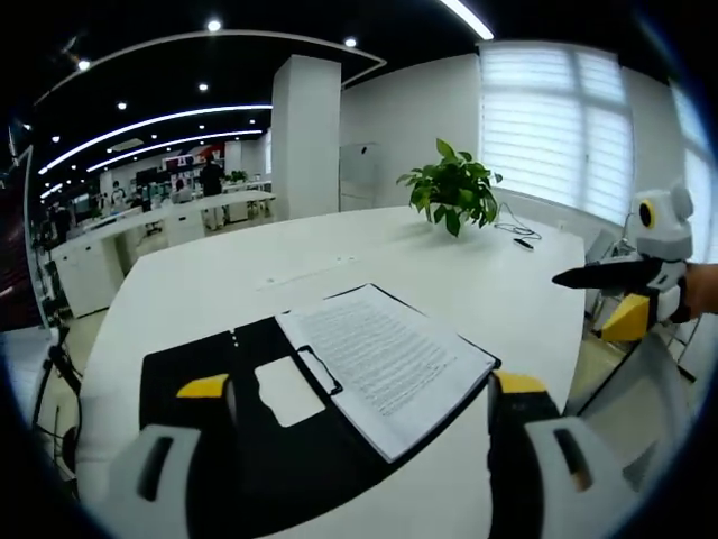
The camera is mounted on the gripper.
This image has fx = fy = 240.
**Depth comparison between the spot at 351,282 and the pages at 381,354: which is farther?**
spot at 351,282

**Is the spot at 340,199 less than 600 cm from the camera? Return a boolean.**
true

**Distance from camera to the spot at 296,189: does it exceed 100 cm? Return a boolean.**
true

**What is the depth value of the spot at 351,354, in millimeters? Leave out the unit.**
309

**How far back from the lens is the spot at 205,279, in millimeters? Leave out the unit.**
518

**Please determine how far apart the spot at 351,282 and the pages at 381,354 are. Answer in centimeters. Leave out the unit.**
23.4

